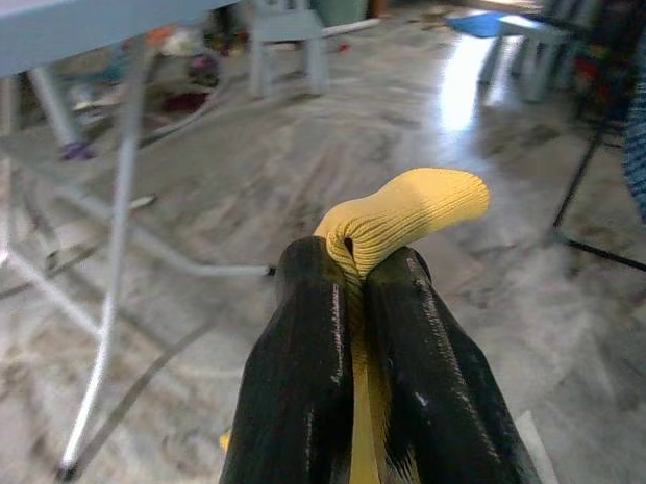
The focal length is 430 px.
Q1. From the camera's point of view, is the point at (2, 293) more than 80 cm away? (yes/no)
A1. yes

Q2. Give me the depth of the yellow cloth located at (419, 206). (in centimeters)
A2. Depth: 8.2 cm.

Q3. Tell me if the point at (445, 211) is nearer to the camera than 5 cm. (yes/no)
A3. no

